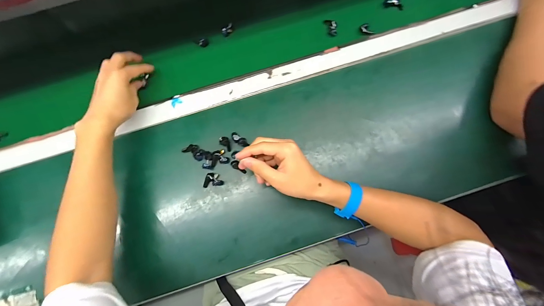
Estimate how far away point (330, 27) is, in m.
0.473
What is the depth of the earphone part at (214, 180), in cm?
42.3
